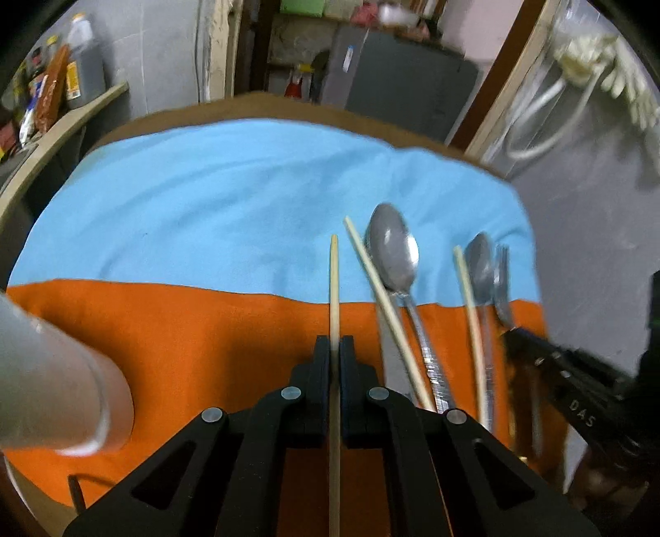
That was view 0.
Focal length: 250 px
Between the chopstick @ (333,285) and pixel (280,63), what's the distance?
approximately 70.1 in
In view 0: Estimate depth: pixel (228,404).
approximately 3.9 in
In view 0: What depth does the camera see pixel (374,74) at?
approximately 25.9 in
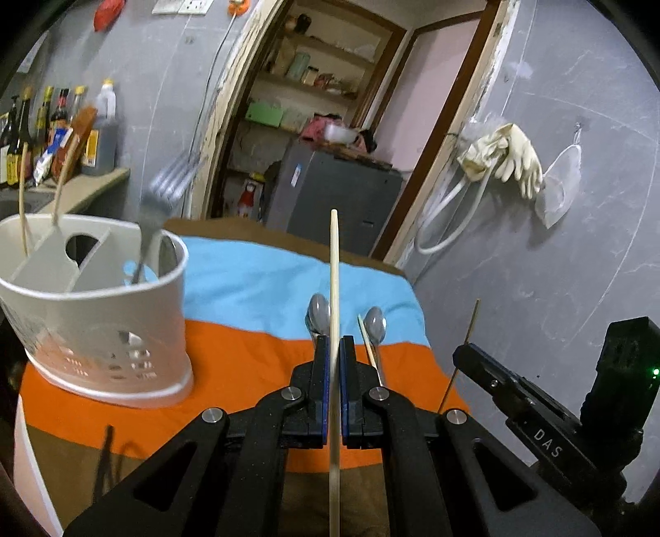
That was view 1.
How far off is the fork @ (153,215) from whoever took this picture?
approximately 4.8 in
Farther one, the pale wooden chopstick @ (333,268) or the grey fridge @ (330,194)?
the grey fridge
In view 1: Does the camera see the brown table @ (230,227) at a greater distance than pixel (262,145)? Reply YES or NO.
NO
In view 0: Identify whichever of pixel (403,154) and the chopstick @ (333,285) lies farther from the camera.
pixel (403,154)
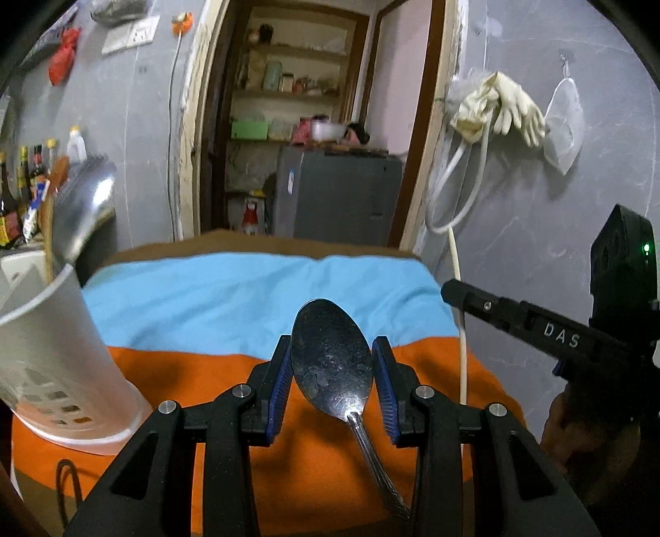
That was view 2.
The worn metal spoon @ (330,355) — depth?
approximately 4.3 in
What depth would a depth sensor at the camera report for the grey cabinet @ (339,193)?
approximately 41.5 in
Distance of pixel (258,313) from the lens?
approximately 10.0 in
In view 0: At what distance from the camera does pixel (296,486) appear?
approximately 3.4 in
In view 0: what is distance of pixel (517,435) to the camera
approximately 4.7 in
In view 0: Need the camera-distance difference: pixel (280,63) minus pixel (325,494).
approximately 43.0 in
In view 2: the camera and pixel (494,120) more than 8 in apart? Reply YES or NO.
YES
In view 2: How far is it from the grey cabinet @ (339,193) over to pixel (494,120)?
approximately 27.9 in
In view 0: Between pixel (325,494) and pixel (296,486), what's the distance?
approximately 0.6 in
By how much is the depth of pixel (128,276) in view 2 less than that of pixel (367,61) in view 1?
45.6 in
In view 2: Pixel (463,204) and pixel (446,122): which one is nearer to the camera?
pixel (446,122)
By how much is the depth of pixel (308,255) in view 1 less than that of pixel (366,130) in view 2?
44.0 in
